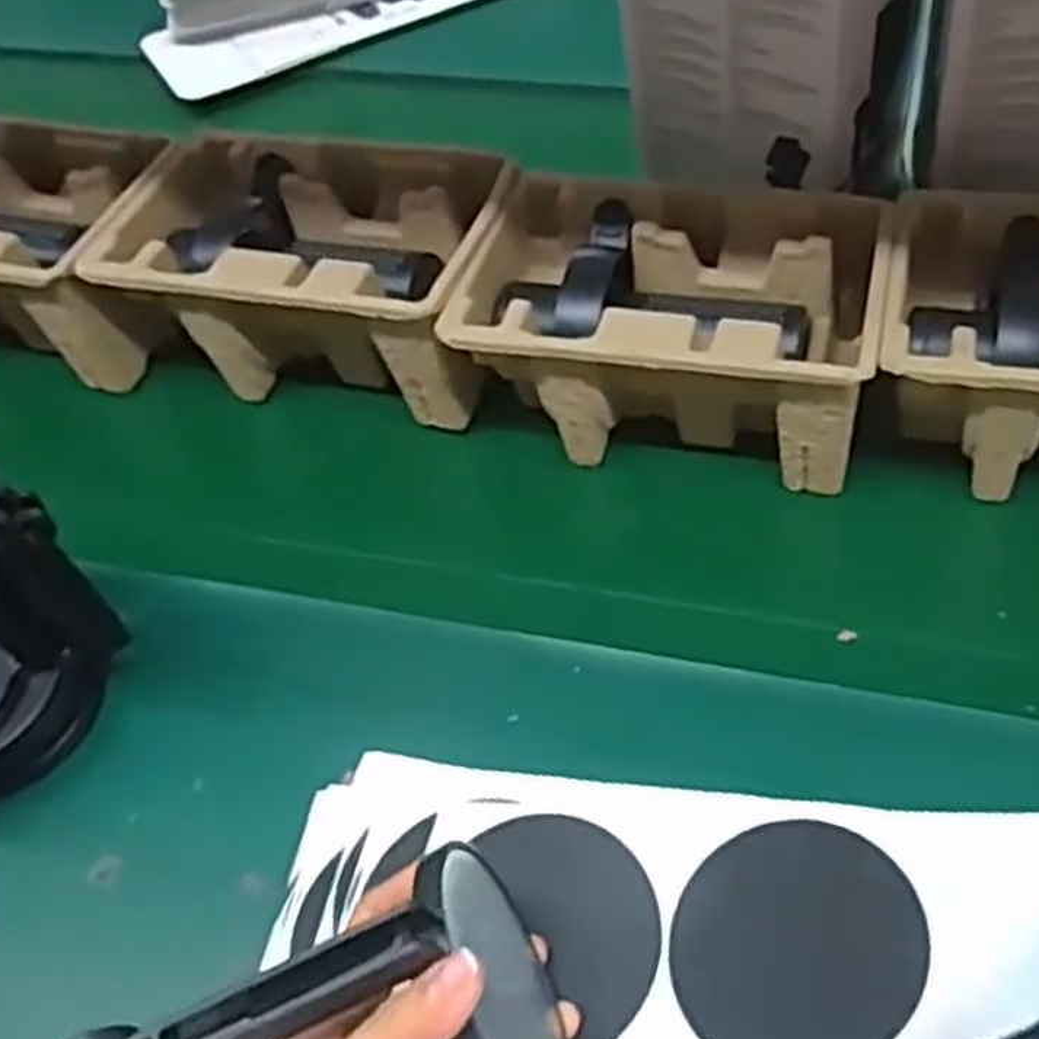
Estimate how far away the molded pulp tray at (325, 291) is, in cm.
68.5
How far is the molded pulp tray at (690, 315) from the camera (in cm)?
64.0
